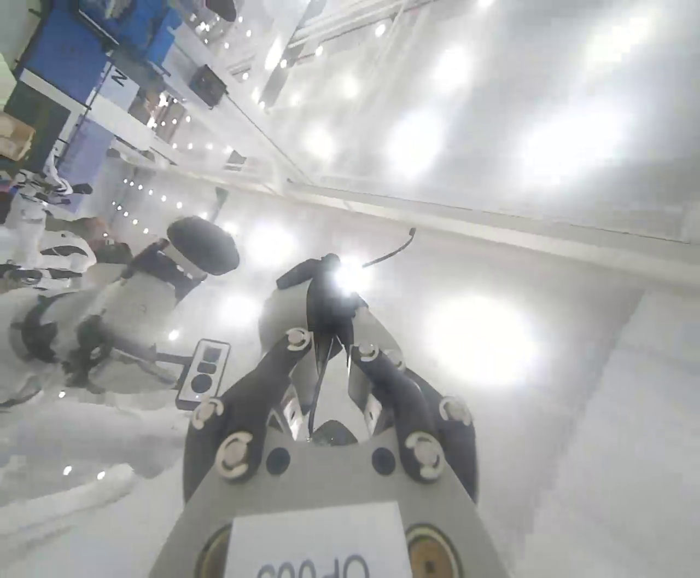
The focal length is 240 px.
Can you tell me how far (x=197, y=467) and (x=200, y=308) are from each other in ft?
17.25

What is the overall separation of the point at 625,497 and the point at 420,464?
1.87 metres

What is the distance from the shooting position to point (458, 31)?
2.98m

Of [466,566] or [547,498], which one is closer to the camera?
[466,566]

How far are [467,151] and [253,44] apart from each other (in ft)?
17.38

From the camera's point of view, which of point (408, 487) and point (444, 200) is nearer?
point (408, 487)

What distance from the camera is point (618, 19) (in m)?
2.04

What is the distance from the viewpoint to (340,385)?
220.6 cm

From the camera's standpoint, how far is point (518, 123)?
2162mm

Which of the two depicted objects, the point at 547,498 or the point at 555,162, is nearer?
the point at 547,498

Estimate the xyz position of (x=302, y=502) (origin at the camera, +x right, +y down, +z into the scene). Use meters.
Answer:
(-0.008, 0.050, 0.057)

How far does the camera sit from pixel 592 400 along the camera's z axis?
137.9 centimetres

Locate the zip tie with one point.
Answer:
(385,254)

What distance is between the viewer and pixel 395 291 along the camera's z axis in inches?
97.14

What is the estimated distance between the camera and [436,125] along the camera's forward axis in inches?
104.05

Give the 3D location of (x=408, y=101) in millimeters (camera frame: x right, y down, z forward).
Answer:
(893, -2297, 3023)

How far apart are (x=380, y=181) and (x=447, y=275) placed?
4.292 ft

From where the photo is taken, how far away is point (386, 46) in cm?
350.3
